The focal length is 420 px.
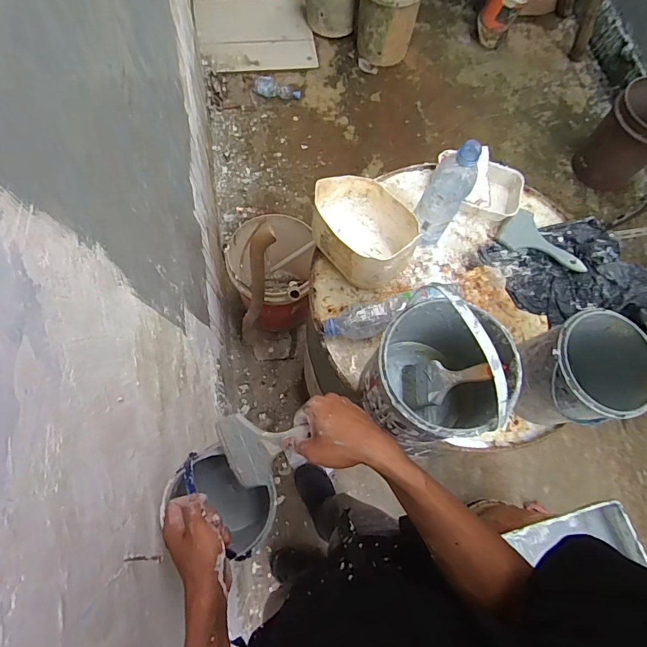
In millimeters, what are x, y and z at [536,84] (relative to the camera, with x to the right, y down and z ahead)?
(1200, -1351, 2360)

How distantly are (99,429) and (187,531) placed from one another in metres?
0.147

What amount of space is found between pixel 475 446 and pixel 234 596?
798 millimetres

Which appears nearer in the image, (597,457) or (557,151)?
(597,457)

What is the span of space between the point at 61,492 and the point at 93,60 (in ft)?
1.956

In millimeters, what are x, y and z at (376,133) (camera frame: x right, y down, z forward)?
(277, -996, 2186)

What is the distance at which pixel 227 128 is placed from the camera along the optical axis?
6.921ft

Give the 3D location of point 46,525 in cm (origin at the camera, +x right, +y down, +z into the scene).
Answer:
(-22.4, 16.3, 33.8)

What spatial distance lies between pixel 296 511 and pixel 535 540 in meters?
0.793

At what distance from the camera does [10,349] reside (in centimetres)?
32.4

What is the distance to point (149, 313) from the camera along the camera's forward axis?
69.1 cm

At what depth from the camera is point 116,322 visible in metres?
0.550

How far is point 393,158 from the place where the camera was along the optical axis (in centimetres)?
219.7

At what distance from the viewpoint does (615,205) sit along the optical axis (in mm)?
2097

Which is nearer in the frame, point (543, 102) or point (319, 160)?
point (319, 160)

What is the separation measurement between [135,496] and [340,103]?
2191 mm

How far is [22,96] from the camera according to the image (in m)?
0.393

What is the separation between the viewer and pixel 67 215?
45.2cm

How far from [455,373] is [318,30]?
2.447m

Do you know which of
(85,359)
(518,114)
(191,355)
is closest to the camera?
(85,359)

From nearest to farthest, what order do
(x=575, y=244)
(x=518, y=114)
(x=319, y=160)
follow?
(x=575, y=244) → (x=319, y=160) → (x=518, y=114)

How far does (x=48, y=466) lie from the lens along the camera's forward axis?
0.354 meters

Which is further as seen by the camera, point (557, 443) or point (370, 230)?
point (557, 443)
